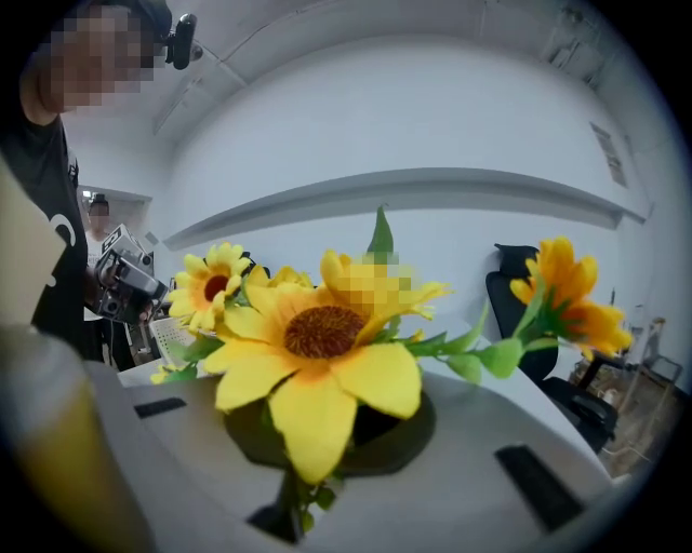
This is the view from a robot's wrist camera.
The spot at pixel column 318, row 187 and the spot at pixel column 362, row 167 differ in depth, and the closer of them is the spot at pixel column 362, row 167.
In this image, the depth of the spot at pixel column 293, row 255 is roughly 105.3 cm.
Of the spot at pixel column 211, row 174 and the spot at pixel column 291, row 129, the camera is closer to the spot at pixel column 291, row 129.
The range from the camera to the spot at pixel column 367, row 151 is 72.9 cm.
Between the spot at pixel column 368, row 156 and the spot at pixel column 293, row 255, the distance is 74.0 cm.
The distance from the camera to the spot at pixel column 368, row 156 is 72.9 cm.
